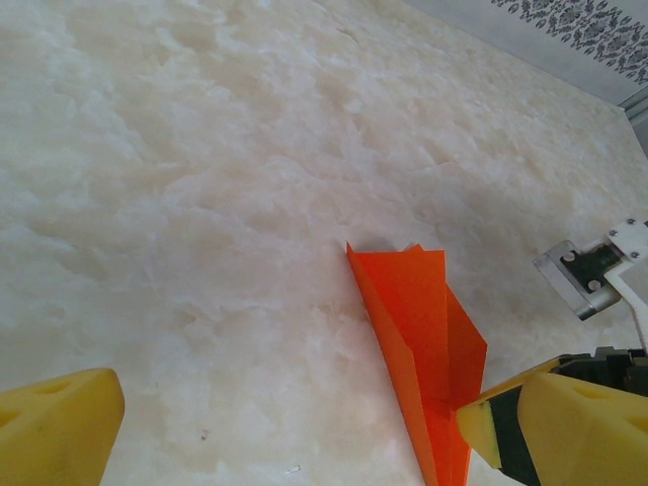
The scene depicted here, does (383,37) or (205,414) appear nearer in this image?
(205,414)

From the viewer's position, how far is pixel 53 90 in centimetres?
26.0

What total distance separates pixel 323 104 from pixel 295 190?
10.6 centimetres

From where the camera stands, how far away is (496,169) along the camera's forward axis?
456mm

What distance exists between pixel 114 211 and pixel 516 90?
1.817 ft

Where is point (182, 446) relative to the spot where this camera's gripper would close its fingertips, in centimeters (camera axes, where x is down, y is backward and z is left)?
(7.3, -11.8, 7.3)

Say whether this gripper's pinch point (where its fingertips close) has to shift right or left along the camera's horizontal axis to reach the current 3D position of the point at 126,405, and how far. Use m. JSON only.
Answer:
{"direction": "left", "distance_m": 0.102}

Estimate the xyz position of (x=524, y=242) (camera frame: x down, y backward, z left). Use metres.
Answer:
(-0.004, -0.423, -0.222)

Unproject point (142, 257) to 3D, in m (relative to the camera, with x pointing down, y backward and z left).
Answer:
(0.007, -0.243, 0.107)

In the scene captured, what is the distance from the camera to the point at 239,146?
0.308 metres

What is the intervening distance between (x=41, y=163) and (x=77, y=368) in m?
0.126

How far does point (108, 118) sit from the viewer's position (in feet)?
0.885

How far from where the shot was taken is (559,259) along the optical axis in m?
0.215

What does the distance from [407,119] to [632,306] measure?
0.284 meters

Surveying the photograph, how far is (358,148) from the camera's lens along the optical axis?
36.7 centimetres

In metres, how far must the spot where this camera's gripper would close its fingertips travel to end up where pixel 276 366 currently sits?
0.166

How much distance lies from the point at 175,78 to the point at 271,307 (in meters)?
0.194

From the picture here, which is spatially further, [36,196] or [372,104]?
[372,104]

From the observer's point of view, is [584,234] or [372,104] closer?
[372,104]

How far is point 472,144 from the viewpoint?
0.454 metres

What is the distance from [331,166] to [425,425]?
8.33 inches

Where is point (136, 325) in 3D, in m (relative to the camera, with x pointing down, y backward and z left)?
(0.045, -0.226, 0.103)

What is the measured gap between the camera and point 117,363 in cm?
21.4

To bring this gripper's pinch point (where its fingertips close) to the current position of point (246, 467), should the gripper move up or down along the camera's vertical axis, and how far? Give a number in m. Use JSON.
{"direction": "down", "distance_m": 0.089}

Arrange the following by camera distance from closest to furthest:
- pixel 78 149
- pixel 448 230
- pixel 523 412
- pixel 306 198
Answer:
pixel 523 412
pixel 78 149
pixel 306 198
pixel 448 230

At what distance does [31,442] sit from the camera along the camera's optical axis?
0.067 metres

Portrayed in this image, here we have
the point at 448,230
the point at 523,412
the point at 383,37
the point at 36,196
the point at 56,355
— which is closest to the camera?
the point at 523,412
